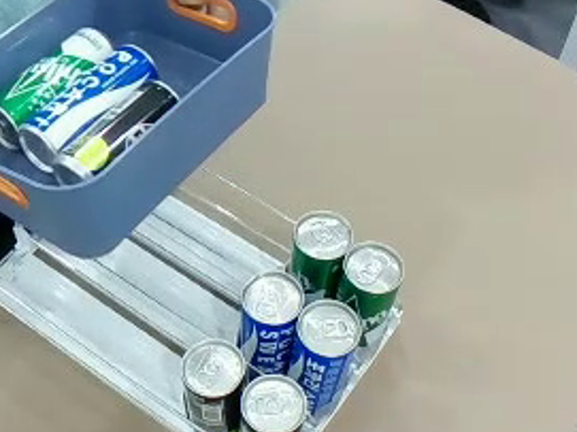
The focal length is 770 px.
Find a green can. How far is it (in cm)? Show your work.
Location: (322, 237)
Edge pixels: (293, 252), (344, 257)
Apparent size = sqrt((344 - 293)**2 + (257 - 252)**2) = 51 px
Actual size ~ 4.3 cm
Depth = focal length * actual size / apparent size = 770 * 4.3 / 51 = 64.9 cm
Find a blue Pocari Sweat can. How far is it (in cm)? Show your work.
Location: (271, 307)
Edge pixels: (242, 321), (295, 325)
Apparent size = sqrt((295 - 242)**2 + (325 - 321)**2) = 53 px
Actual size ~ 4.3 cm
Depth = focal length * actual size / apparent size = 770 * 4.3 / 53 = 62.5 cm
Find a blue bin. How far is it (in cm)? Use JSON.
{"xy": [190, 41], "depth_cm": 72.7}
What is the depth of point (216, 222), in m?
0.826
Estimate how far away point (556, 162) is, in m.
0.855
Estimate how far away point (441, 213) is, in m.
0.823
